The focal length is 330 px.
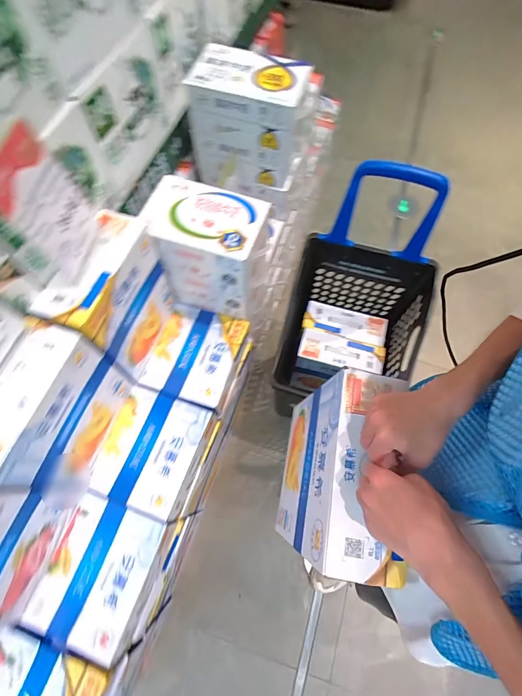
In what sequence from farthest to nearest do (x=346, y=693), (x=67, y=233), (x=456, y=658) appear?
(x=346, y=693) → (x=67, y=233) → (x=456, y=658)

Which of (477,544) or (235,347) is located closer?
(477,544)

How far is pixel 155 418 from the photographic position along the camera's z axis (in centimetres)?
84.5

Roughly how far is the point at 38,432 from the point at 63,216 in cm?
37.7

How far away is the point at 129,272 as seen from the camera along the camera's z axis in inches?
27.73

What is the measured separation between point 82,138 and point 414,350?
934 mm

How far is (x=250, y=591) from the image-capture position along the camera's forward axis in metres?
1.149

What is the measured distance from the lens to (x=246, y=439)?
1.343 meters

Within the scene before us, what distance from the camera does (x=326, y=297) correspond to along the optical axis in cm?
117.1

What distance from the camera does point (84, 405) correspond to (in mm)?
673

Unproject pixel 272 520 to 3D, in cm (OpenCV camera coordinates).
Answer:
(4.3, 67.4, 125.6)

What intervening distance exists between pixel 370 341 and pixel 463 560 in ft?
2.828

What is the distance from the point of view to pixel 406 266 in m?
0.963

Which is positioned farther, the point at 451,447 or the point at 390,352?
the point at 390,352

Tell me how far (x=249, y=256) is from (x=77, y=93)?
408 millimetres

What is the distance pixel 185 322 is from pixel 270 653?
1155mm

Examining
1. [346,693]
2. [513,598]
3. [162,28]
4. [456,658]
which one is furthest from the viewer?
[346,693]

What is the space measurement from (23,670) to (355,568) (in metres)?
0.776

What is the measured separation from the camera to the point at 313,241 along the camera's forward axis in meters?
0.954

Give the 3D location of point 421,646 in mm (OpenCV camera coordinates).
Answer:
(201, 374, 398)

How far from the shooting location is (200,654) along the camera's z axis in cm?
104.3

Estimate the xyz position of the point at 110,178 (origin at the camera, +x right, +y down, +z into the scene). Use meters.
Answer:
(-0.330, -0.369, 0.726)

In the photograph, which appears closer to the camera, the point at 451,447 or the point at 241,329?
the point at 451,447
